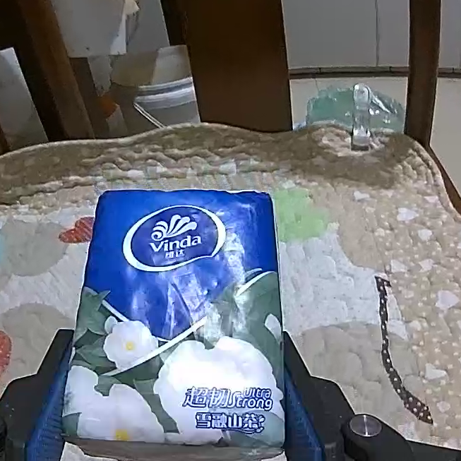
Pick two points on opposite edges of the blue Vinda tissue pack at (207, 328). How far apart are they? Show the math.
True size ≈ 5.0 cm
Edges: (74, 328), (282, 328)
Apparent size = 282 - 74 = 208 px
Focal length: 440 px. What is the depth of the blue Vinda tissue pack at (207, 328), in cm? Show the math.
Distance = focal length · true size / apparent size = 440 · 5.0 / 208 = 10.6 cm
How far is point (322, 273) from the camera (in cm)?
30.9
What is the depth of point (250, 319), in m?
0.100
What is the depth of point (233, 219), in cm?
11.5
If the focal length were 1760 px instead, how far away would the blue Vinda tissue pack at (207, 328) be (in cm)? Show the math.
Distance = focal length · true size / apparent size = 1760 · 5.0 / 208 = 42.3 cm
